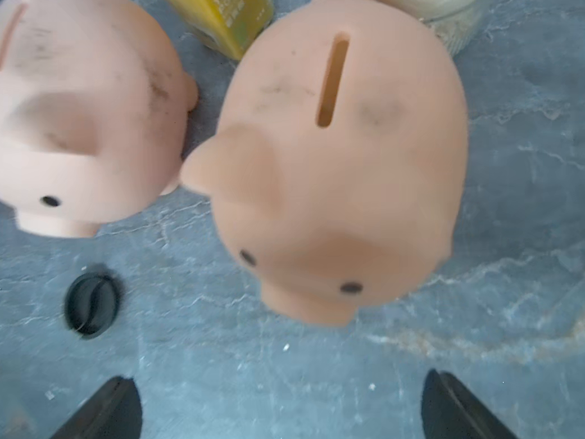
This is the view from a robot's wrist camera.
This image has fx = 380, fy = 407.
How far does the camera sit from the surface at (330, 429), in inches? 8.0 inches
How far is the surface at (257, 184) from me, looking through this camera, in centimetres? 11.4 centimetres
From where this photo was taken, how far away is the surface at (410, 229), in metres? 0.116 metres
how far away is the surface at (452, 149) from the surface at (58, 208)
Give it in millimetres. 164 millimetres
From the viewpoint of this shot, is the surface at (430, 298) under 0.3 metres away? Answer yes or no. yes
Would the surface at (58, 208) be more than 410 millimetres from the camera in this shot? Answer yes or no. no
